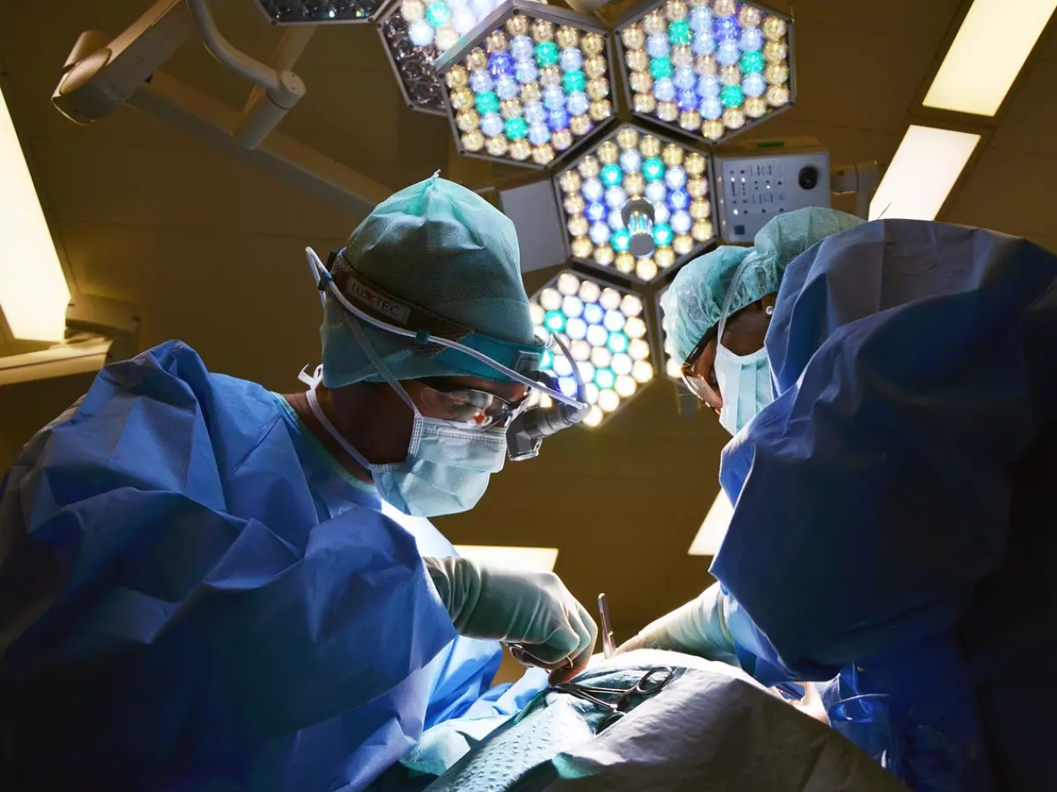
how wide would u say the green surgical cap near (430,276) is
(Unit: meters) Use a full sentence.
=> Width-wise, the green surgical cap near (430,276) comes in at 0.204 m.
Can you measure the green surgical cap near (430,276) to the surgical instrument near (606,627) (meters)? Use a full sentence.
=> As the crow flies, the green surgical cap near (430,276) to the surgical instrument near (606,627) is 0.352 m.
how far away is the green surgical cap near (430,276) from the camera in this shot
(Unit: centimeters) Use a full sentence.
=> The green surgical cap near (430,276) sits 93.0 cm from the camera.
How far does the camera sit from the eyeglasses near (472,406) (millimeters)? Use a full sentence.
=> The distance between the lens and the eyeglasses near (472,406) is 960 mm.
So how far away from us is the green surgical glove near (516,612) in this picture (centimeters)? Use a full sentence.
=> From the lens, the green surgical glove near (516,612) is about 90.8 cm away.
